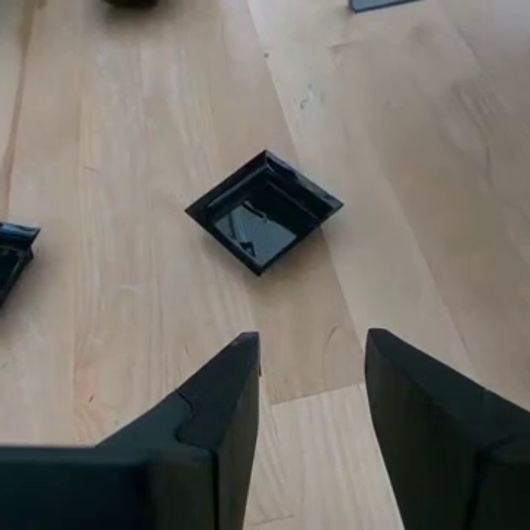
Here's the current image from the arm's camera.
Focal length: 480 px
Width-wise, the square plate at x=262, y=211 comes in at 6.1 centimeters.
